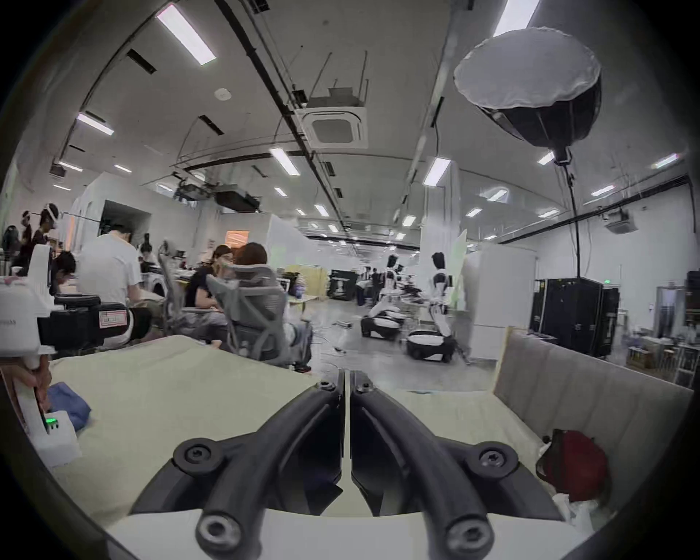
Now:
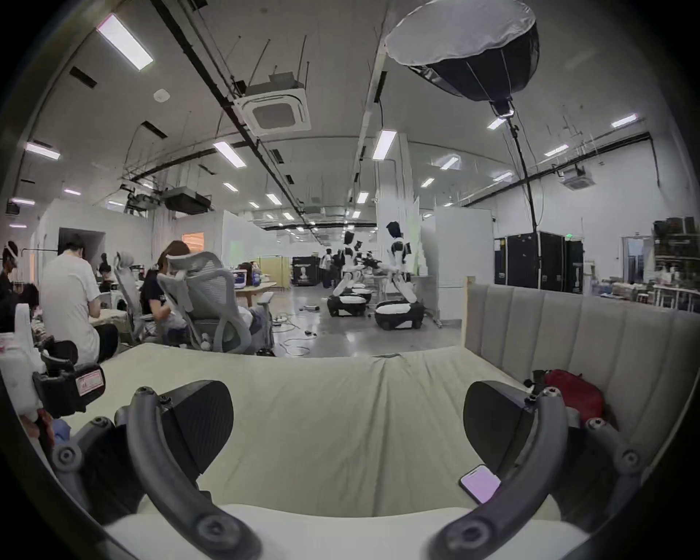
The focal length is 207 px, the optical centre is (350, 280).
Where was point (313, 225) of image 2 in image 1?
[355, 241]
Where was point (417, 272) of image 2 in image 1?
[454, 305]
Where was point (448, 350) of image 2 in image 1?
[478, 394]
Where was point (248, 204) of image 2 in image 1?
[295, 210]
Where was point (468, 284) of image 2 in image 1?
[508, 333]
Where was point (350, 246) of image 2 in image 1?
[392, 269]
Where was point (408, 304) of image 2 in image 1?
[441, 337]
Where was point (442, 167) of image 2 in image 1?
[490, 199]
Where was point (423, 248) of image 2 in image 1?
[464, 282]
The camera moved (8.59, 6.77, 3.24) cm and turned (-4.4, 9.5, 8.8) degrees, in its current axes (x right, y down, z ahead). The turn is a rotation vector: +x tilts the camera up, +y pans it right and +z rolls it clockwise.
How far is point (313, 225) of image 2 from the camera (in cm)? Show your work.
Same point in image 1: (355, 241)
Lens distortion: small
With the camera's turn undone = (355, 241) rotated by (4.4, -9.5, -8.8) degrees = (313, 226)
Disparity in y = 226 - 225 = 1 px, too small to triangulate
Depth by eye ≈ 765.9 cm
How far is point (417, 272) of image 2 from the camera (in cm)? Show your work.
Same point in image 1: (454, 305)
Lens distortion: too large to triangulate
Depth by eye ≈ 337.7 cm
